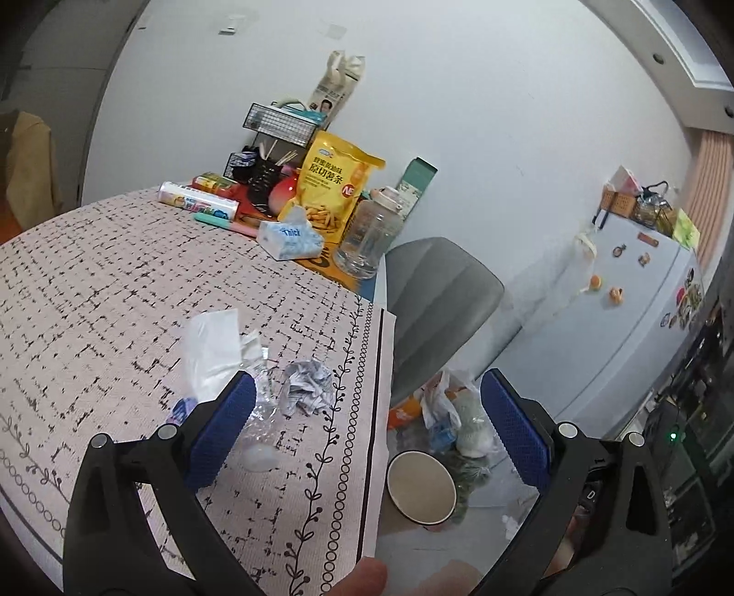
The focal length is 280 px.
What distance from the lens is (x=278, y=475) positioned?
22.3 centimetres

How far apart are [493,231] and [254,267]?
89.5 centimetres

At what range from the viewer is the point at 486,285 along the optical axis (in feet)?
2.67

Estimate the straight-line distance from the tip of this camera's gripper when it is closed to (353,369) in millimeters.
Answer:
295

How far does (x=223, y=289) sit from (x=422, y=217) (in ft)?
2.63

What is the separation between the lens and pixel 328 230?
0.77 metres

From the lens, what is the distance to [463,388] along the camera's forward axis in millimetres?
1124

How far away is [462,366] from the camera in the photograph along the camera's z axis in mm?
1294

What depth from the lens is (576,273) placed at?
3.047ft

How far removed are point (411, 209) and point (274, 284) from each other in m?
0.62

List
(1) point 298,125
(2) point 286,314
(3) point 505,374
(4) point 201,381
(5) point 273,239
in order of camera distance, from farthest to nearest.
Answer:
1. (3) point 505,374
2. (1) point 298,125
3. (5) point 273,239
4. (2) point 286,314
5. (4) point 201,381

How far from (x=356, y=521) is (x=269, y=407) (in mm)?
148

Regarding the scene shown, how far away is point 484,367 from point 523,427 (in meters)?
1.37

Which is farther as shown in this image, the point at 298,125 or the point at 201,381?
the point at 298,125

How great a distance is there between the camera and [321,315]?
49.2 cm

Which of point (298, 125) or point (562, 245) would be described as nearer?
point (298, 125)

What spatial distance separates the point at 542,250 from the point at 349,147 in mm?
885

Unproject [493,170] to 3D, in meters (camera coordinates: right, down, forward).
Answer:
(0.479, -0.465, 0.915)

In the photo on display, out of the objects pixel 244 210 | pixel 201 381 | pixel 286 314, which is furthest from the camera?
pixel 244 210

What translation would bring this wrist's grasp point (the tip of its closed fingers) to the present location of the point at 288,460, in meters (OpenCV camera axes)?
(-0.079, 0.134, 0.113)

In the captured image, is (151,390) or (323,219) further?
(323,219)

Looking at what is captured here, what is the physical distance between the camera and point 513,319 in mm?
1170

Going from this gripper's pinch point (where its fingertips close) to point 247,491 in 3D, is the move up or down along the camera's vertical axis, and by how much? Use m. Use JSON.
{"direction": "down", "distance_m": 0.144}

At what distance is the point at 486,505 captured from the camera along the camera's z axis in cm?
100.3

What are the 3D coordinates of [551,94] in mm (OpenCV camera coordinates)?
(746, -807, 737)

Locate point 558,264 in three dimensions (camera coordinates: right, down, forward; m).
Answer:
(0.834, -0.128, 1.022)

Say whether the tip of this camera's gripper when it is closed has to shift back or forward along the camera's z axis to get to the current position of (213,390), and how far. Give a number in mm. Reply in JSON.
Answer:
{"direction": "forward", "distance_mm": 73}
